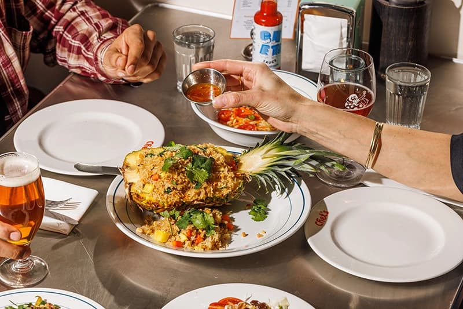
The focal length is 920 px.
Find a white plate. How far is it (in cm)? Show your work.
Location: (239, 246)
Endpoints: (113, 220), (307, 216)
Size in the image = √((307 - 113)² + (220 - 216)²) = 194 px
Physical size ≈ 27.9 cm
Distance = focal length × physical size / size in the image = 920 × 27.9 / 194 = 132.3 cm
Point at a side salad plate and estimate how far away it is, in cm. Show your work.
Location: (234, 294)
Endpoints: (163, 306), (311, 305)
Size in the image = √((311 - 163)² + (306 - 305)²) = 148 px
Physical size ≈ 19.1 cm
Distance = focal length × physical size / size in the image = 920 × 19.1 / 148 = 118.7 cm
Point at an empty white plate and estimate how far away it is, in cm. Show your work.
Location: (87, 133)
Endpoints: (13, 140), (162, 126)
Size in the image = √((162 - 13)² + (140 - 126)²) = 150 px
Physical size ≈ 24.8 cm
Distance = focal length × physical size / size in the image = 920 × 24.8 / 150 = 152.1 cm
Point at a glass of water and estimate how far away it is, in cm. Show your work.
Location: (406, 93)
Endpoints: (403, 126), (408, 62)
Size in the image = √((408 - 403)² + (126 - 62)²) = 64 px
Physical size ≈ 10.6 cm
Distance = focal length × physical size / size in the image = 920 × 10.6 / 64 = 152.4 cm
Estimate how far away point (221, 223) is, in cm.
132.3
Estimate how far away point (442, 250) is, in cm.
126.7
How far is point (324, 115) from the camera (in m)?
1.368
